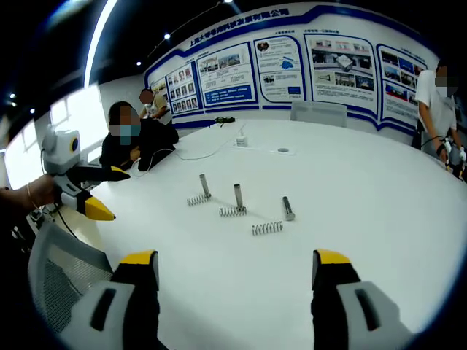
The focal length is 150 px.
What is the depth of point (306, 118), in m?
0.98
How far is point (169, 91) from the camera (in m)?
3.12
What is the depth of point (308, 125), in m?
0.84
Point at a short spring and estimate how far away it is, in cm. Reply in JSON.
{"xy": [270, 227], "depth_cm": 25.2}
